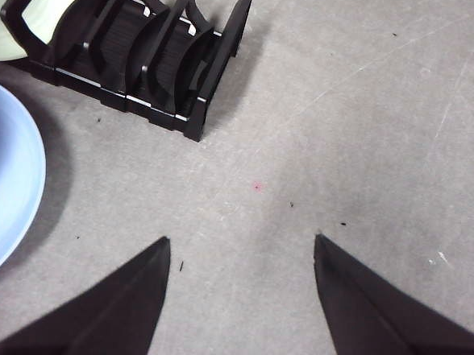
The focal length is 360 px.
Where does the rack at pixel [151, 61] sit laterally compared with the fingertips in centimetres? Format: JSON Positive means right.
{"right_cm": -7.0}
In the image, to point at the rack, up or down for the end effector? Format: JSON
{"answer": "up"}
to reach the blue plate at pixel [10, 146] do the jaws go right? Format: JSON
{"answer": false}
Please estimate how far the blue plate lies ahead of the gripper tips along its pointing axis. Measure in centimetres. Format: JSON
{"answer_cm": 18.1}
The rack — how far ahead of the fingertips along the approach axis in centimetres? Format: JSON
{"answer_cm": 18.7}
